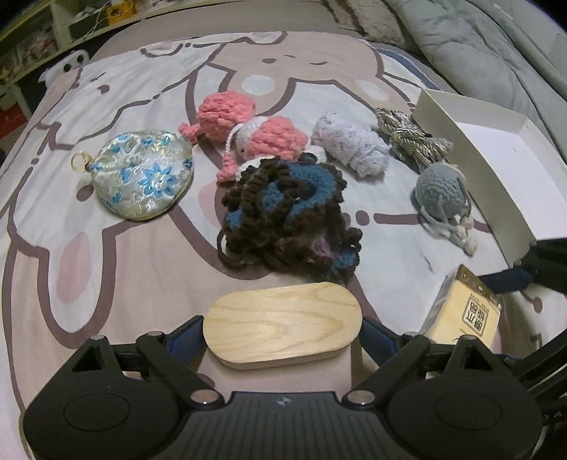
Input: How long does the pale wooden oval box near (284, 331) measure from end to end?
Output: around 8.8 centimetres
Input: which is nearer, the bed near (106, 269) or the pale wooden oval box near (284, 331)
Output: the pale wooden oval box
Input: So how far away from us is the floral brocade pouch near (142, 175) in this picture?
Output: around 17.8 centimetres
